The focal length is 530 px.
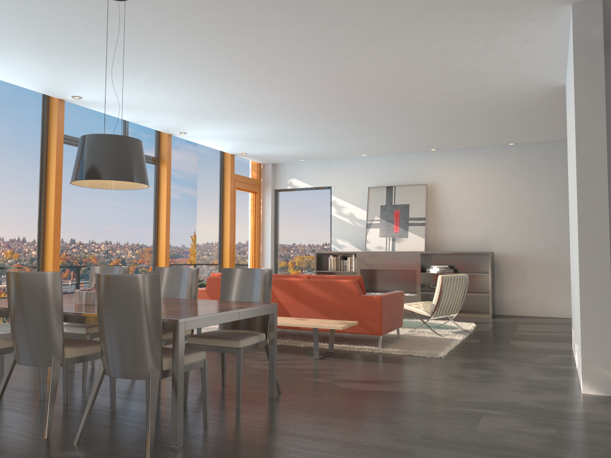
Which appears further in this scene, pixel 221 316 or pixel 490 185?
pixel 490 185

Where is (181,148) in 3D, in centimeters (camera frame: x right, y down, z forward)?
(-227, -138, 968)

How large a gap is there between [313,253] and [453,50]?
6.78m

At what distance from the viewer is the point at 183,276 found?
15.2 feet

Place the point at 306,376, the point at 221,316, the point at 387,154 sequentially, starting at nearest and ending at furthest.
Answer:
1. the point at 221,316
2. the point at 306,376
3. the point at 387,154

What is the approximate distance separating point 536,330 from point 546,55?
4.08m

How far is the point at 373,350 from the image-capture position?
19.4 feet

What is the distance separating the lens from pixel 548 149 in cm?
962

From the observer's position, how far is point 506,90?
21.7 feet

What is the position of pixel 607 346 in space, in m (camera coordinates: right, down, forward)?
(2.34, 0.95, 4.10)

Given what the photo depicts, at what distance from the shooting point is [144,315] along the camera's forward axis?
2886 mm

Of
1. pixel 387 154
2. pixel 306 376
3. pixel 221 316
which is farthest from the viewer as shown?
pixel 387 154

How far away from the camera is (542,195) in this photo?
9616mm

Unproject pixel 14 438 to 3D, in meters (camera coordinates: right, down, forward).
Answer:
(-1.70, 1.25, 3.09)

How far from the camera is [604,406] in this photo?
12.5 feet

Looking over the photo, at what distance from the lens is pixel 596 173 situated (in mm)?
4200

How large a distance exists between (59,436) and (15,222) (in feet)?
14.3

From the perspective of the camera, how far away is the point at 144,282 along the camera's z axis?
9.45ft

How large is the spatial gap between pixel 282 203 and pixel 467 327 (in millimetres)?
5440

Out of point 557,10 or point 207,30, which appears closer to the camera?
point 557,10

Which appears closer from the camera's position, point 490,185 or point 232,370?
point 232,370

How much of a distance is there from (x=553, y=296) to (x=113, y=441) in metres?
8.46

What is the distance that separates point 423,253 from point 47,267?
6.25m
